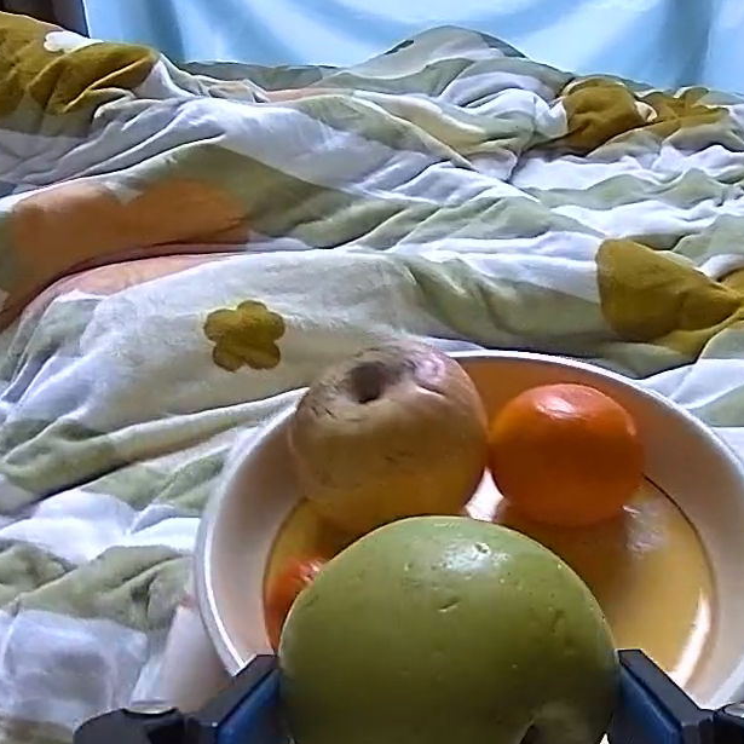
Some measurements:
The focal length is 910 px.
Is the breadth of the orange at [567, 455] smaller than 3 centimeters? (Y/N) N
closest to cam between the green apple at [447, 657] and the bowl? green apple
